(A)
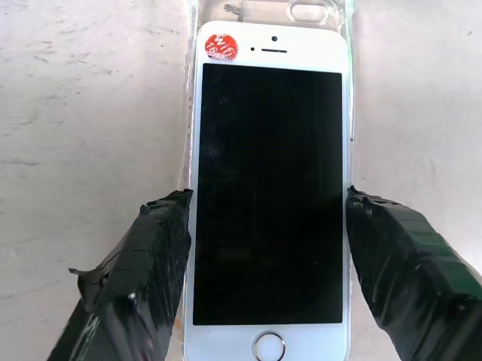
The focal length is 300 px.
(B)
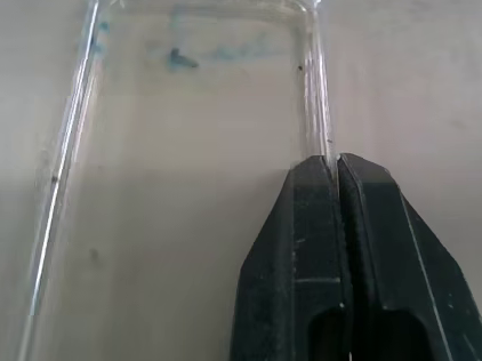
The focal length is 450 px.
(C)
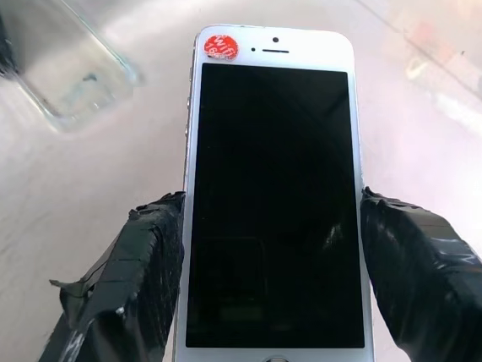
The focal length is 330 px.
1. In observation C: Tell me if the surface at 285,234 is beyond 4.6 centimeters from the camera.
Yes.
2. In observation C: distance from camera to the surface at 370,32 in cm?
24.0
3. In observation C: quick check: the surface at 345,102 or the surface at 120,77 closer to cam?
surface at 345,102
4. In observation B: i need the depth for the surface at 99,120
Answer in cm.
10.8
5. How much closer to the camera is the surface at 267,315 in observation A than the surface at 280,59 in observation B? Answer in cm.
2.0
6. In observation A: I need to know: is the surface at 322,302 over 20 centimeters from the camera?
No.
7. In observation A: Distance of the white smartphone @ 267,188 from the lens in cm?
9.8
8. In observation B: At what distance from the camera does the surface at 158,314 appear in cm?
9.2
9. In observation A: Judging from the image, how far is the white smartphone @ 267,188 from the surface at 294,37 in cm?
5.5
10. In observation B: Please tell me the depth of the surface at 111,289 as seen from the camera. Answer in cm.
9.4
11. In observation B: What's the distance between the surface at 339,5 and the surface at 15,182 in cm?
9.2
